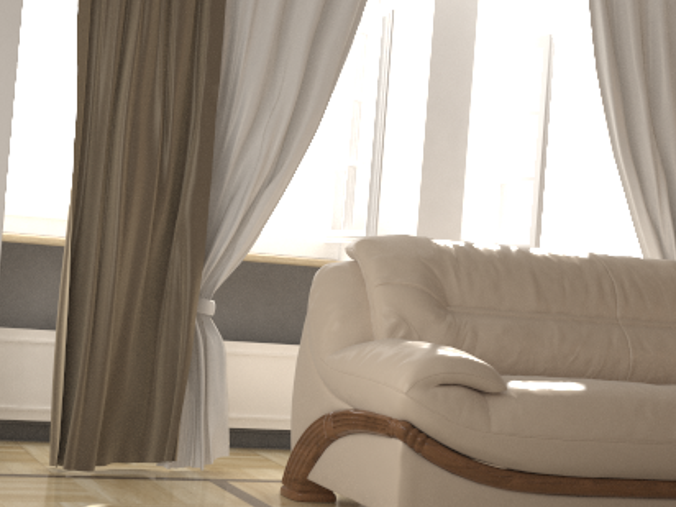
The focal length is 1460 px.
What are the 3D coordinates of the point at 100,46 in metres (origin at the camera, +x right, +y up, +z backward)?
(-0.82, 0.72, -5.03)

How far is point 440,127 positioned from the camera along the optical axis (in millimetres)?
5975

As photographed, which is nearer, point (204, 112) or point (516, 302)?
point (516, 302)

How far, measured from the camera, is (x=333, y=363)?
455 centimetres

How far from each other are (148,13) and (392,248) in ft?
3.95

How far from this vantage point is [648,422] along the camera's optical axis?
4.31 metres

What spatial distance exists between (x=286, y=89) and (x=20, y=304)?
1.38 meters

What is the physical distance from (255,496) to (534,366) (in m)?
1.01

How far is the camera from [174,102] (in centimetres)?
513

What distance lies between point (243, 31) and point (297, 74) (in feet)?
0.83

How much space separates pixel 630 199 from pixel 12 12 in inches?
102

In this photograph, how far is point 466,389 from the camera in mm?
4138

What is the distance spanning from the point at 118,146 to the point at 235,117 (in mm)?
487

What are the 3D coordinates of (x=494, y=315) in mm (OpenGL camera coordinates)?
(516, -204, -4792)

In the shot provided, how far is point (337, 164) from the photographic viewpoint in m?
6.11

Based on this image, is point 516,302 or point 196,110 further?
point 196,110

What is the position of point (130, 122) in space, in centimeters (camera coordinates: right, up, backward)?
(-72, 46, -506)

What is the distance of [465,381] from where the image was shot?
4114 mm

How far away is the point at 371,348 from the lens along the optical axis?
14.4 ft

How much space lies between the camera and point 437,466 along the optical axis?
13.5 feet
